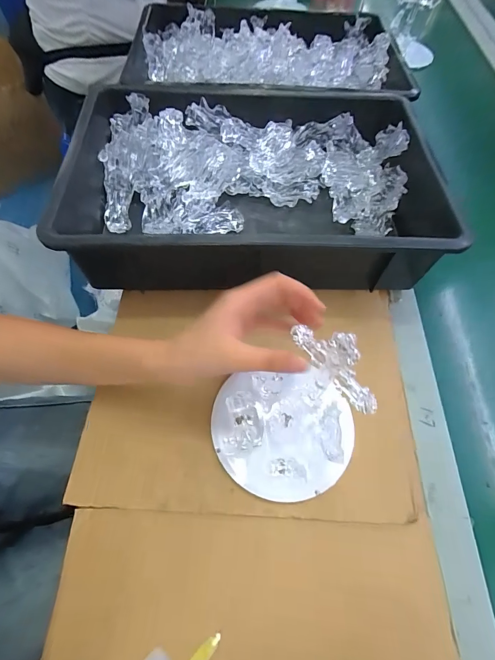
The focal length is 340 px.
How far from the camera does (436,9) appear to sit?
64.2 centimetres

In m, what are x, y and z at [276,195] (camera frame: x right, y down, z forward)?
(0.039, -0.181, 0.454)

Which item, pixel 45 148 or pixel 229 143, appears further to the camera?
pixel 45 148

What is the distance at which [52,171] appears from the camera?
1378 mm

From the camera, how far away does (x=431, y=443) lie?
32.9 centimetres

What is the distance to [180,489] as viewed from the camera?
0.947ft

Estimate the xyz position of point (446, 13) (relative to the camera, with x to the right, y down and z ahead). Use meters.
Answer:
(0.380, -0.606, 0.644)

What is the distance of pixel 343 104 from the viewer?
0.434 m

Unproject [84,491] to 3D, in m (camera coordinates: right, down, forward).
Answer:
(-0.139, 0.137, 0.287)

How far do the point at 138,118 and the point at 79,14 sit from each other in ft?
1.592

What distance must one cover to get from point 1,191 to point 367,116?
1534 mm

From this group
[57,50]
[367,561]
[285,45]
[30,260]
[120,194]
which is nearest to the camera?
[367,561]

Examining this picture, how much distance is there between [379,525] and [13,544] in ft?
1.281

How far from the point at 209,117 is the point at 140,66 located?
0.235m

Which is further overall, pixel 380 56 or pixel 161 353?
pixel 380 56

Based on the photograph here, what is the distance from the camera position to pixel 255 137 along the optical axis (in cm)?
44.4

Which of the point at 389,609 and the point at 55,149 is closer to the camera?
the point at 389,609

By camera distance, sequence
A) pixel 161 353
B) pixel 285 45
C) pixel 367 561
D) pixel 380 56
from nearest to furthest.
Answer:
pixel 161 353 → pixel 367 561 → pixel 285 45 → pixel 380 56

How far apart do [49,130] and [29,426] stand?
56.75 inches

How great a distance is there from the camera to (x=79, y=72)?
74.7cm

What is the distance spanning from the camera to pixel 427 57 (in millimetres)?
675

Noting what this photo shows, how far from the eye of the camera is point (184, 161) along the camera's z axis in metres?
0.412

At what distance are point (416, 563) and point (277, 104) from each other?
0.518 meters
